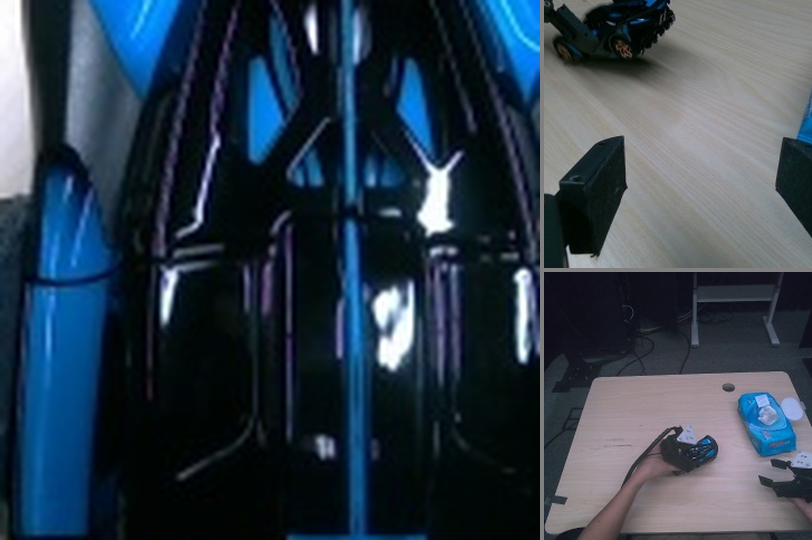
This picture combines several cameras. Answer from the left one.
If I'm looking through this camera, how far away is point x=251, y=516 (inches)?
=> The depth is 3.0 in.
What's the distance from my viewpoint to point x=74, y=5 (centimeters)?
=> Roughly 8.2 cm.
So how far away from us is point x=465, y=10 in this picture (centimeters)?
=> I'd say 8.3 cm.
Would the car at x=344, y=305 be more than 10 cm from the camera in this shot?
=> nope
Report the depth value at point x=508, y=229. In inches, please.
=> Close to 3.2 in.
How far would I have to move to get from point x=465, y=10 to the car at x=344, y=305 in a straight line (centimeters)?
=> They're about 3.0 cm apart.
